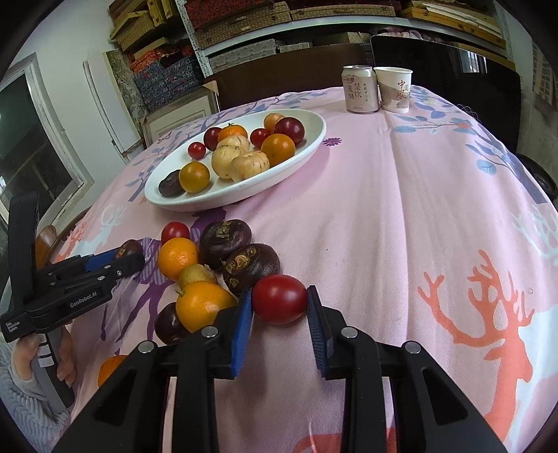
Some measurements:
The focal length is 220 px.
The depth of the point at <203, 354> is 6.4 centimetres.
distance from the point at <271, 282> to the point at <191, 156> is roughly 29.0 centimetres
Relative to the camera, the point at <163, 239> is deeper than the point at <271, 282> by 6.5 centimetres.
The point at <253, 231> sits 18.8 centimetres from the camera.
